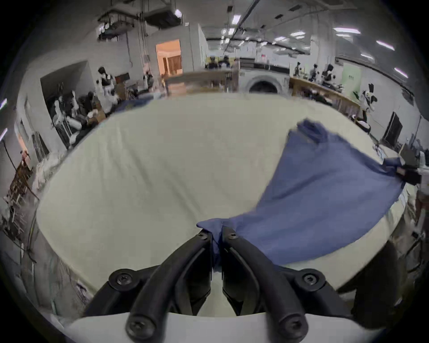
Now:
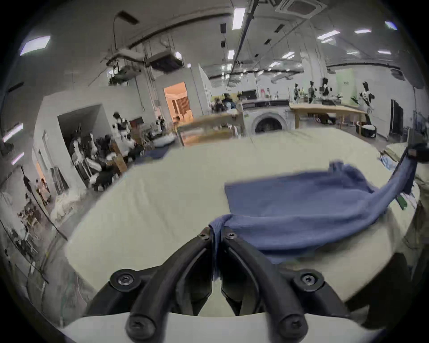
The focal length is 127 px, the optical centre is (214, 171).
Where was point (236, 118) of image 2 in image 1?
[230, 79]
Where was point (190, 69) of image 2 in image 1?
[188, 28]
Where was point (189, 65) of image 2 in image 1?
[187, 24]
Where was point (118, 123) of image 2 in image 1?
[103, 78]
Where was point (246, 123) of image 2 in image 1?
[241, 81]
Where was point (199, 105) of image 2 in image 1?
[191, 64]
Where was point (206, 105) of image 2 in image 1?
[199, 64]
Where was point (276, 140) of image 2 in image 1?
[271, 100]
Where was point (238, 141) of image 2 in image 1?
[231, 96]
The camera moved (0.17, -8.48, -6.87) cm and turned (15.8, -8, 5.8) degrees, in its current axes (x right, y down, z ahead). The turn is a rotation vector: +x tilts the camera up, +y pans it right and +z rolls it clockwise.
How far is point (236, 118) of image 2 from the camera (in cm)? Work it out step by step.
In image 1: (230, 79)
Lens distortion: too large to triangulate
Depth by eye ≈ 149.6 cm
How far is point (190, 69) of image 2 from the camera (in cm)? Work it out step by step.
In image 1: (188, 28)
Lens distortion: too large to triangulate
Depth by eye ≈ 468.4 cm
